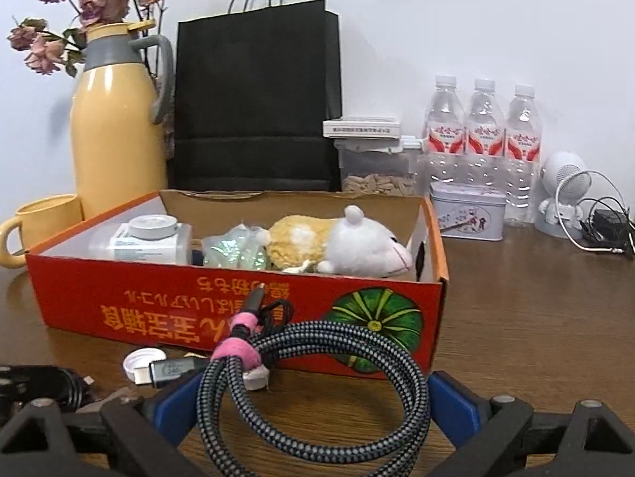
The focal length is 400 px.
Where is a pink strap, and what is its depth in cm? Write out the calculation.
Position in the image: (231, 346)
Opposite edges: (216, 346), (261, 360)
Span in pixels = √((261 - 216)² + (360 - 346)²) = 47 px
Actual span ≈ 1.7 cm
Depth = focal length × actual span / span in pixels = 400 × 1.7 / 47 = 14.5 cm
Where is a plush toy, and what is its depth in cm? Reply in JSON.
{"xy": [357, 246], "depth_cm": 27.0}
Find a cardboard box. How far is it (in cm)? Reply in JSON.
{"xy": [132, 302], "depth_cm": 26.1}
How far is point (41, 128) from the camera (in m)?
0.761
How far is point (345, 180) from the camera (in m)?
0.541
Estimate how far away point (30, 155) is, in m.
0.799
